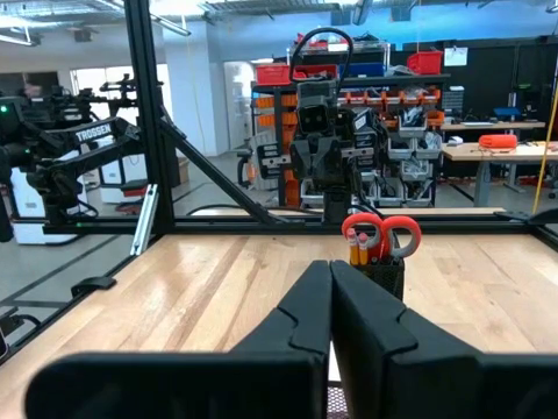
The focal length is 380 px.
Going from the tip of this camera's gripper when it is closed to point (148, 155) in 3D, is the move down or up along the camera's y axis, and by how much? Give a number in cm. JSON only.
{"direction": "up", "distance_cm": 12.7}

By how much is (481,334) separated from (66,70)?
5206mm

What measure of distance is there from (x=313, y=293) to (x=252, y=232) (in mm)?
695

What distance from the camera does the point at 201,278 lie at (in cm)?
58.8

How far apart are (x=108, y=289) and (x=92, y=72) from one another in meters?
4.716

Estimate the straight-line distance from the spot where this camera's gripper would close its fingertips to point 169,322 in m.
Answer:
0.413

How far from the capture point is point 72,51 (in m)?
4.446

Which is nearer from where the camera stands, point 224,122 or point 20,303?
point 20,303

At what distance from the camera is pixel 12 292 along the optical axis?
237.5 cm

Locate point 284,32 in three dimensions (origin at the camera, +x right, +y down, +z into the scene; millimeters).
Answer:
(67, -2167, 4620)

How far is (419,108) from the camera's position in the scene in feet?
6.715

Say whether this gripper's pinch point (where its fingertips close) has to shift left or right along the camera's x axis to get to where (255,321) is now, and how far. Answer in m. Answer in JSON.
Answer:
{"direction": "left", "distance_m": 0.043}

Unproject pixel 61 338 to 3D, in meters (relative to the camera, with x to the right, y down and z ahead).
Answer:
(-0.259, 0.153, 0.454)

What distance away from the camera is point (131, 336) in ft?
1.480

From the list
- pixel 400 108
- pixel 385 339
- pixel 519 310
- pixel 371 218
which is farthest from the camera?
pixel 400 108

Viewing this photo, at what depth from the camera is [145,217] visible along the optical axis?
743mm

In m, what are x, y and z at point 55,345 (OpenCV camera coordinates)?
(-0.259, 0.157, 0.442)

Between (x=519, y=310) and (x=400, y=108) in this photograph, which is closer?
(x=519, y=310)

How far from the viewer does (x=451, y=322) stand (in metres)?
0.437

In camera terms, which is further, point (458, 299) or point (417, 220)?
point (417, 220)

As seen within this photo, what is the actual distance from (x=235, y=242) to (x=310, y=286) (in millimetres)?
655

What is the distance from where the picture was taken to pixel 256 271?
1.986 ft

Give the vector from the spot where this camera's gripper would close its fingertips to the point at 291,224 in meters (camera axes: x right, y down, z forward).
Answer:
(0.011, 0.010, 0.654)

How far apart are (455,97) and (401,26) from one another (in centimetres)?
105.2

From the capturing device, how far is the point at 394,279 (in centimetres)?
36.5

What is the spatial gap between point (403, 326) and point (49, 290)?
2766 mm

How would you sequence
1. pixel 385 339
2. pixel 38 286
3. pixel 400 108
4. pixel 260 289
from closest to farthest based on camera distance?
pixel 385 339
pixel 260 289
pixel 400 108
pixel 38 286
